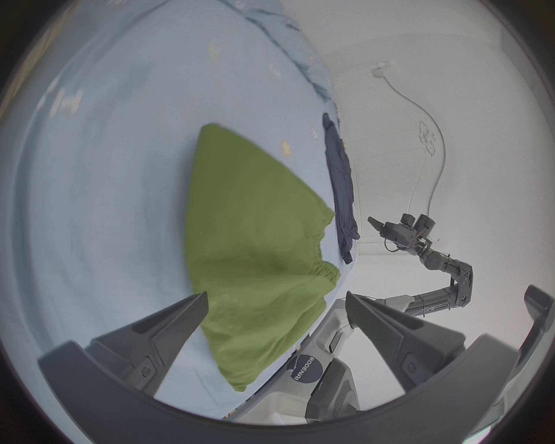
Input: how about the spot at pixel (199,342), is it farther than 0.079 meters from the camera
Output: Yes.
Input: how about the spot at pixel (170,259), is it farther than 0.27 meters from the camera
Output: No.
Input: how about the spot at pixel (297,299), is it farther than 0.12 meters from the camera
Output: Yes.
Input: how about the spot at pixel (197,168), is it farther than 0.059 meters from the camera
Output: Yes.
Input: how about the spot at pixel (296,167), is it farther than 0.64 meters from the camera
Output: No.
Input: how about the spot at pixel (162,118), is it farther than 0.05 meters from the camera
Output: Yes.
